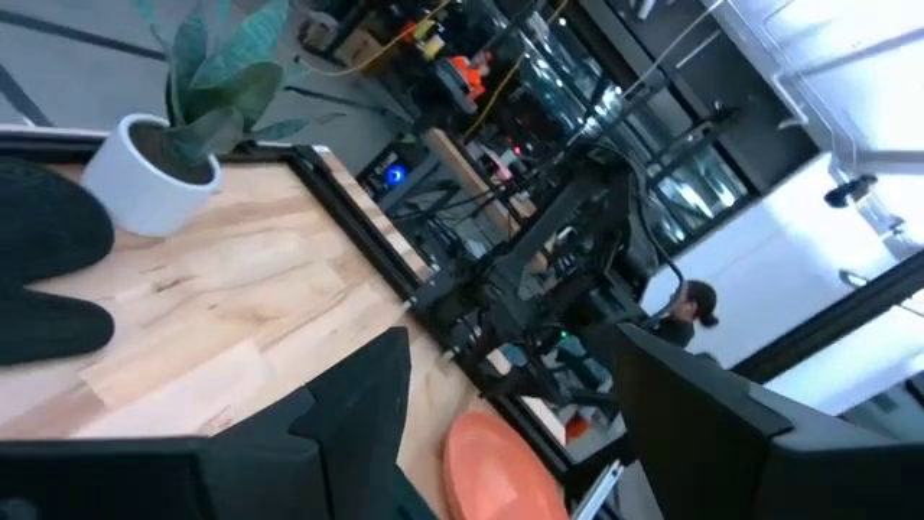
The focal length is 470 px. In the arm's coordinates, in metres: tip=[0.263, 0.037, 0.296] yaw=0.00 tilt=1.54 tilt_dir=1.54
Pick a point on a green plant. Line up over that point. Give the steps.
Green plant: at (225, 78)
Where the gripper would land: below the image
Error right in the image: about -0.176 m
Error up in the image: about 0.307 m
Image right, in the arm's axes = (cos(yaw), sin(yaw)) = (cos(0.00), sin(0.00)) = (1.000, 0.000)
Image up, in the arm's axes = (-sin(yaw), cos(yaw)) = (0.000, 1.000)
Move = error right * image right + error up * image up = -0.176 * (1.000, 0.000) + 0.307 * (0.000, 1.000) = (-0.176, 0.307) m
Target = tip + move = (0.263, 0.037) + (-0.176, 0.307) = (0.087, 0.344) m
Distance to move = sqrt((-0.176)^2 + 0.307^2) = 0.354 m
Lined up to begin with (within 0.02 m)? 0.354 >= 0.02, so no
